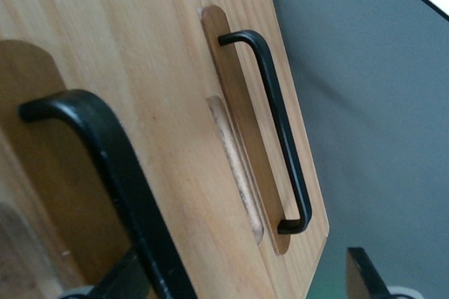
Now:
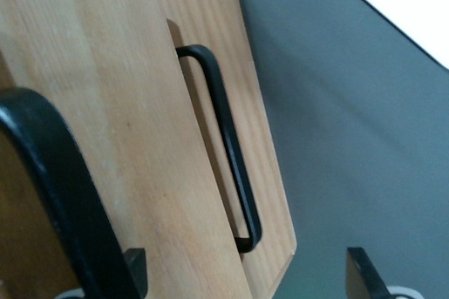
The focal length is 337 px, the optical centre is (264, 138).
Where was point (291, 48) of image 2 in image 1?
[324, 32]
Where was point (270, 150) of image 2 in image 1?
[303, 134]
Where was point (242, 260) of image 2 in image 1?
[287, 239]
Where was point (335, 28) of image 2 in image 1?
[369, 10]
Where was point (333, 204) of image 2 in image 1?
[367, 185]
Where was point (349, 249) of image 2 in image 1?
on the gripper
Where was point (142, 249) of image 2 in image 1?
moved
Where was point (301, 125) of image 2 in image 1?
[334, 108]
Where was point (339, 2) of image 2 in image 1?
out of view
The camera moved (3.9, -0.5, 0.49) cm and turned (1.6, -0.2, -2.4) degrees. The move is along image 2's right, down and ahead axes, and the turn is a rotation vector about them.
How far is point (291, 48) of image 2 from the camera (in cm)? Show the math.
Same point in image 1: (324, 32)
Lens distortion: small
Without the rotation = (324, 32) rotated by (-1.6, 0.2, 2.4) degrees = (329, 45)
Shift in x = 329 - 291 = 38 px
Pixels from centre = 329 - 264 = 65 px
Depth = (focal length * move right - pixels from centre * move ahead) / shift = (337 * 3.9 - 65 * 0.49) / 38 = (1314.3 - 31.85) / 38 = 1282.45 / 38 = 33.7 cm
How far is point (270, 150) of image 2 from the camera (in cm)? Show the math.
Same point in image 1: (303, 134)
Lens distortion: small
Without the rotation = (303, 134) rotated by (-1.6, 0.2, 2.4) degrees = (304, 145)
Shift in x = 304 - 270 = 34 px
Pixels from centre = 304 - 264 = 40 px
Depth = (focal length * move right - pixels from centre * move ahead) / shift = (337 * 3.9 - 40 * 0.49) / 34 = (1314.3 - 19.6) / 34 = 1294.7 / 34 = 38.1 cm
